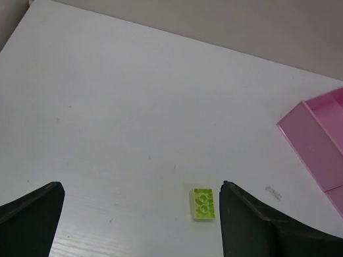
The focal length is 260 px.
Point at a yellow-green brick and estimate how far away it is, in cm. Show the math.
Location: (203, 203)
Opposite edges: (202, 187), (202, 220)
Size in the image = 220 - 187 = 33 px
Real size: about 5.2 cm
Depth = focal length * real size / size in the image = 260 * 5.2 / 33 = 41.0 cm
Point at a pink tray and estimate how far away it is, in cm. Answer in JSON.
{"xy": [326, 146], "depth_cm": 41.8}
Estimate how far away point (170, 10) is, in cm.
53.1
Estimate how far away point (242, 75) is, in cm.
53.9
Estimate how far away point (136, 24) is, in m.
0.561
